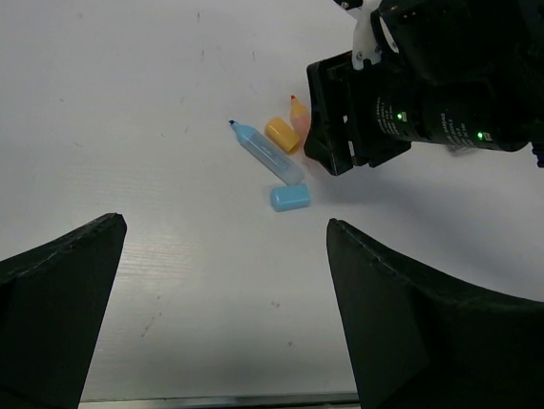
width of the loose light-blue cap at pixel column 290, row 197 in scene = 2.6 cm
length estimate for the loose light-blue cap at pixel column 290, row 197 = 4.4 cm
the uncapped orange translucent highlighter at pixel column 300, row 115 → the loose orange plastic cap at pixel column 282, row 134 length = 3.7 cm
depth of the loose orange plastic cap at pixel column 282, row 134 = 42.4 cm
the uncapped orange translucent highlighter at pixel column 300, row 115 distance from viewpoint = 44.1 cm
